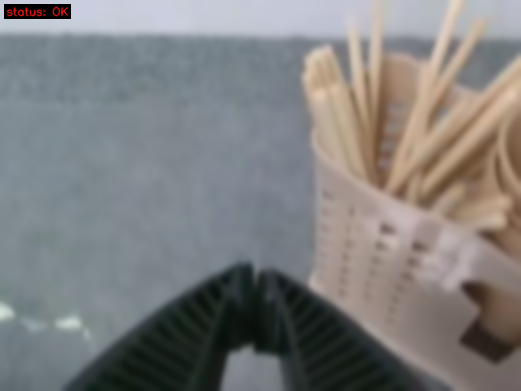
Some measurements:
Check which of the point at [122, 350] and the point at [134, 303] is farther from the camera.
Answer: The point at [134, 303] is further.
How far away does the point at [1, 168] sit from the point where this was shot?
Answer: Estimated at 43.1 centimetres.
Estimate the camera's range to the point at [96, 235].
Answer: Looks like 39.3 centimetres.
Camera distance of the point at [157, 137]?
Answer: I'd estimate 43.8 centimetres.
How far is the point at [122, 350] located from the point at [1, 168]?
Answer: Estimated: 38.2 centimetres.
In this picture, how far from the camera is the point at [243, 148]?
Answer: I'd estimate 42.7 centimetres.
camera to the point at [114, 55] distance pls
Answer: About 49.1 centimetres.
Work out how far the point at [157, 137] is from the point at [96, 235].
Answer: Straight line: 9.5 centimetres.
